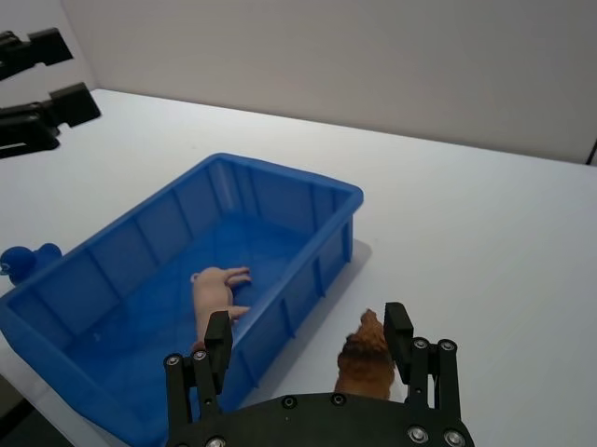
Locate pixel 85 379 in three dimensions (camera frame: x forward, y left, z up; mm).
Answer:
(204, 118, -87)

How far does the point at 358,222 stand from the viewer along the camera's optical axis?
38.9 cm

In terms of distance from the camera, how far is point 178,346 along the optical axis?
0.295 meters

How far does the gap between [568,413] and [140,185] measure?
1.654 ft

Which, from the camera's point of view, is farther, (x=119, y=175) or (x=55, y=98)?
(x=119, y=175)

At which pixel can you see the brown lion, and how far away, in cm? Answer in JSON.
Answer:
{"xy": [366, 358], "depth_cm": 20.2}

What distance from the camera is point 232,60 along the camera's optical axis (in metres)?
0.607

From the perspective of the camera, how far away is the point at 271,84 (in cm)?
59.4

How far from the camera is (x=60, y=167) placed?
577 millimetres

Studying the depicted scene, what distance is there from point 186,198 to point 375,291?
0.203 metres

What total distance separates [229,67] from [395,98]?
0.288m

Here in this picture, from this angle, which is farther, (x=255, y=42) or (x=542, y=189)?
(x=255, y=42)

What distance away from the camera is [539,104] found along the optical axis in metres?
0.414

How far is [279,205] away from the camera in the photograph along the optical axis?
1.223 ft

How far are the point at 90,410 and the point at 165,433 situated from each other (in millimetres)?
46

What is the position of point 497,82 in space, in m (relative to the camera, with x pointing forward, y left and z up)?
(0.423, -0.234, 0.165)

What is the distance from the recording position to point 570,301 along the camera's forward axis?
0.936 ft

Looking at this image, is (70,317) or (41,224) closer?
(70,317)
